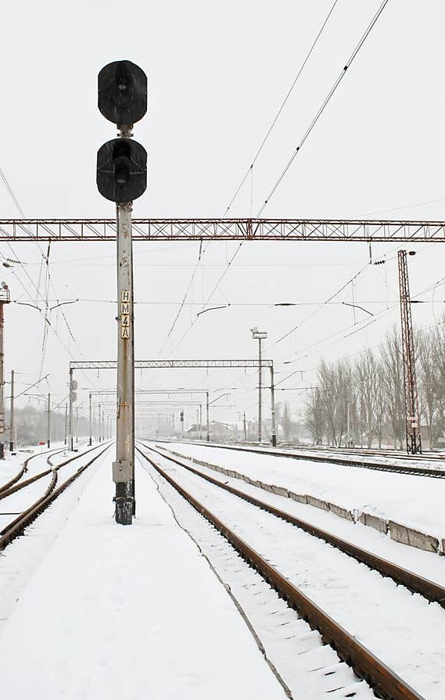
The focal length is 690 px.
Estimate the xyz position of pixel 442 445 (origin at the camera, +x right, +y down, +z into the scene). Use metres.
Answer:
(20.52, 8.86, 65.11)

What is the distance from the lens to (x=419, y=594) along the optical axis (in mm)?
7703

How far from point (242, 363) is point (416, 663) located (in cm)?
6028

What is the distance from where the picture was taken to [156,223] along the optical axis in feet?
91.1

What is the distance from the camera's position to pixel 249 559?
10.3 meters

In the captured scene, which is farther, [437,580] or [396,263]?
[396,263]

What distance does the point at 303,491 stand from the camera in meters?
18.4

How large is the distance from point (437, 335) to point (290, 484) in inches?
1813

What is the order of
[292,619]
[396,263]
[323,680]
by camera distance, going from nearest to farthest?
[323,680] < [292,619] < [396,263]

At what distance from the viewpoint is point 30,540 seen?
1215cm

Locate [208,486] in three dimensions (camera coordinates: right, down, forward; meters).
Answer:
(-0.49, 4.70, 24.05)

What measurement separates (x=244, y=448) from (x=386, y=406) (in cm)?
2509

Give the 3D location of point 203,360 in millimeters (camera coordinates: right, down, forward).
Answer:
(-1792, 922, 65789)

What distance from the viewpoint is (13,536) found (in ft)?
40.2

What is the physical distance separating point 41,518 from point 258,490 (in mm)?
8716

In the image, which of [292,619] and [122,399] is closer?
[292,619]

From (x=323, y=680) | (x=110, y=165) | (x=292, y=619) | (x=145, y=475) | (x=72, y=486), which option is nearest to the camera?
(x=323, y=680)

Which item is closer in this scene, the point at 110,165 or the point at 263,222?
the point at 110,165

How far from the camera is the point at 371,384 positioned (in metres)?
77.4

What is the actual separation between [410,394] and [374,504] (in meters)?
23.1

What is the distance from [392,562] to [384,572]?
2.20ft

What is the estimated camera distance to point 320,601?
7692 mm

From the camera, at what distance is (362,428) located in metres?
78.5
